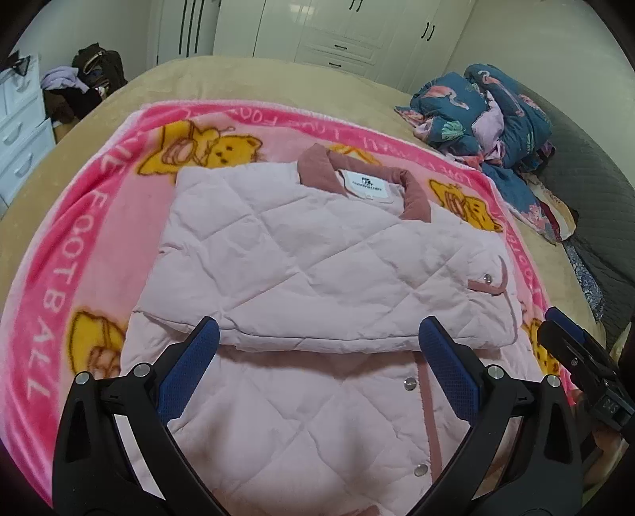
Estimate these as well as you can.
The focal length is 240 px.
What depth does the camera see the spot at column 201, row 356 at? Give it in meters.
0.089
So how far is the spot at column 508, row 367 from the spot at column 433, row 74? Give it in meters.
2.934
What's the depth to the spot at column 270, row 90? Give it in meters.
0.694
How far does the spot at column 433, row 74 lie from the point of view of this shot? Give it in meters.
1.956
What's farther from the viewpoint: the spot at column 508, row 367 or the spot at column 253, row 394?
spot at column 508, row 367
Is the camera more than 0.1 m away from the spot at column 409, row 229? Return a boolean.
true
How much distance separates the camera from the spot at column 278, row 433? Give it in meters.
0.155
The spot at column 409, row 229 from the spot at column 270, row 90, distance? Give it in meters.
0.730
